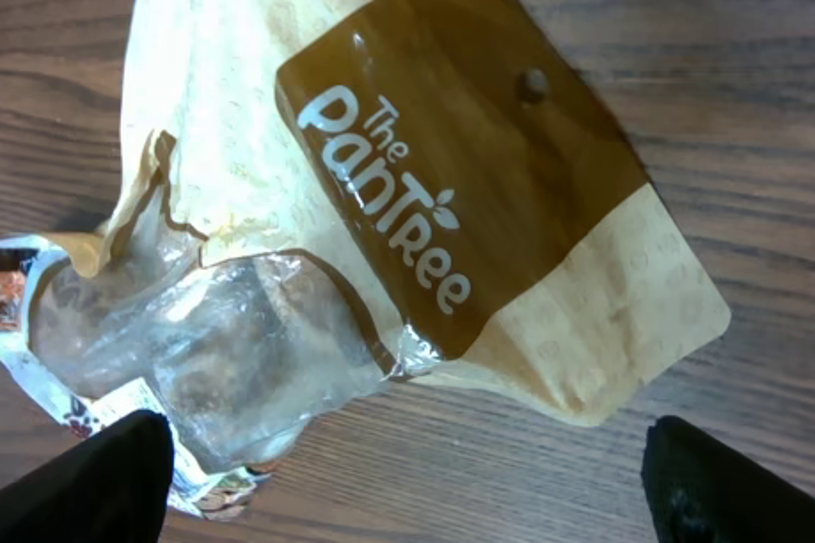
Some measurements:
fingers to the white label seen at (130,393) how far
The fingertips are 0.110 metres from the white label seen at (130,393).
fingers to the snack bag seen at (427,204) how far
The fingertips are 0.054 metres from the snack bag seen at (427,204).
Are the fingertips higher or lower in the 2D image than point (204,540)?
In the 2D image, the fingertips appear higher than point (204,540).
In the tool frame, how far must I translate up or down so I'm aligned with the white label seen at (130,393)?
The up/down move of the end effector in its own frame that lines it up with the white label seen at (130,393) is 0.041 metres down.
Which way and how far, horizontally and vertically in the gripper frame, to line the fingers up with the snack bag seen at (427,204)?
The alignment correction needed for the snack bag seen at (427,204) in the gripper frame is 0.003 metres right and 0.023 metres up.
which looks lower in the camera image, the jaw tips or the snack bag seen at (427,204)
The jaw tips are lower in the camera image.
